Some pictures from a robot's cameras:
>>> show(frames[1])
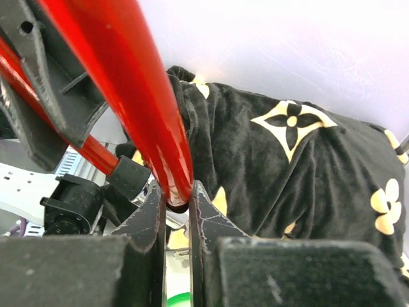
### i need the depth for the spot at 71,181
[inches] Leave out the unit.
15.7

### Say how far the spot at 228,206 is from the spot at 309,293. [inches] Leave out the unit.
17.1

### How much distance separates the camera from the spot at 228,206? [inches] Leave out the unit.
18.1

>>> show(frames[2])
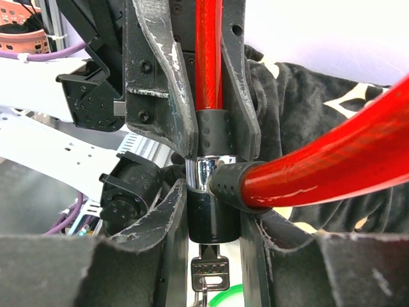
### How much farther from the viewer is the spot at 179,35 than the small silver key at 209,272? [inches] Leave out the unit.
1.0

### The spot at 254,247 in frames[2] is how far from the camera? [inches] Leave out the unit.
3.5

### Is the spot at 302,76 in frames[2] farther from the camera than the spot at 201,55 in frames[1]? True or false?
false

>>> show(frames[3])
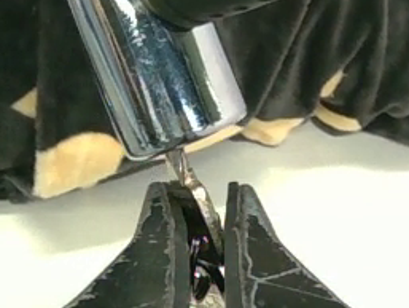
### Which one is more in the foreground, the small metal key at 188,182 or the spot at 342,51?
small metal key at 188,182

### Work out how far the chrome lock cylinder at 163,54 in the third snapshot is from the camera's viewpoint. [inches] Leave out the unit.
4.7

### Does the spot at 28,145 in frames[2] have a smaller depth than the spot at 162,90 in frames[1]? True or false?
false

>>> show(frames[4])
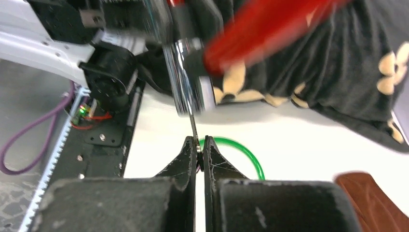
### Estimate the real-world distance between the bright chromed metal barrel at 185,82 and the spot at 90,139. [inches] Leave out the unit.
14.2

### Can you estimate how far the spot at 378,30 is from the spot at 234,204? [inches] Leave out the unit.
20.2

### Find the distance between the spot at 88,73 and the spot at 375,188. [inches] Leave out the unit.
24.2

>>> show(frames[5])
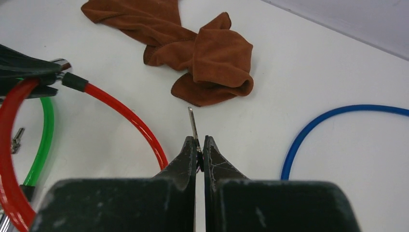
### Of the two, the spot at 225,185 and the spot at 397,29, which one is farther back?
spot at 397,29

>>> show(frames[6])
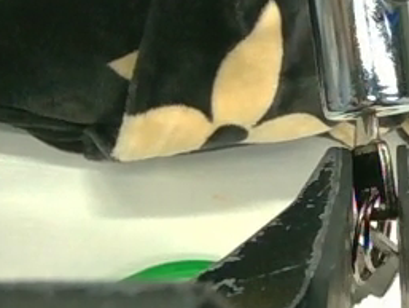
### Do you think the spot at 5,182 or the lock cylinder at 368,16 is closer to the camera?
lock cylinder at 368,16

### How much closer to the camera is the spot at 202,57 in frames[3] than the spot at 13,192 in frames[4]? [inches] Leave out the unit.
8.6

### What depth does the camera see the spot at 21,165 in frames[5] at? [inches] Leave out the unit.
11.6

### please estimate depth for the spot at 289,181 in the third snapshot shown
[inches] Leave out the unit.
22.4

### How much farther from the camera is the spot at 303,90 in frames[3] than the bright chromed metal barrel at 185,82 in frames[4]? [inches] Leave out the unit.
15.7

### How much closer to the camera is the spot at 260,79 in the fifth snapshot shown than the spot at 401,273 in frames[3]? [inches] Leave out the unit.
5.6

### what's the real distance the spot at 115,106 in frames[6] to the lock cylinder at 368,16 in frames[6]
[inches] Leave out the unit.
13.1

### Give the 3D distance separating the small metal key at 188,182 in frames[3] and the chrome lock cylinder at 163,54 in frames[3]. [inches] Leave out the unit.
1.1

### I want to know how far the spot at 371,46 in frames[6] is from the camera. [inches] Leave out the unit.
5.1

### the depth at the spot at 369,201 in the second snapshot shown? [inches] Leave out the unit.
17.0

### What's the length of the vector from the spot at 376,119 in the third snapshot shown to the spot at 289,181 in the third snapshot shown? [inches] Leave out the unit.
4.4

